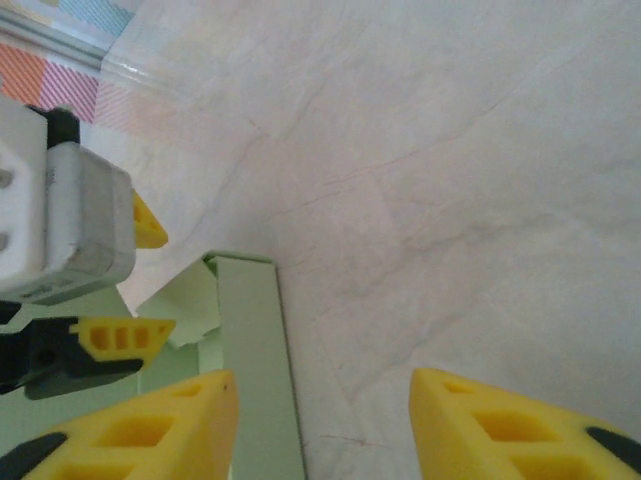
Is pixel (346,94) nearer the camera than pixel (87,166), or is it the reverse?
pixel (87,166)
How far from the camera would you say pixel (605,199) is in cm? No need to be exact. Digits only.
11
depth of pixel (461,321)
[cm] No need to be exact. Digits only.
14
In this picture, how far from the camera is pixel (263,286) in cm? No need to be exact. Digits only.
20
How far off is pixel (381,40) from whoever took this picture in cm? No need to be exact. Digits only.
18
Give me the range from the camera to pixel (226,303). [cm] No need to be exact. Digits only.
18
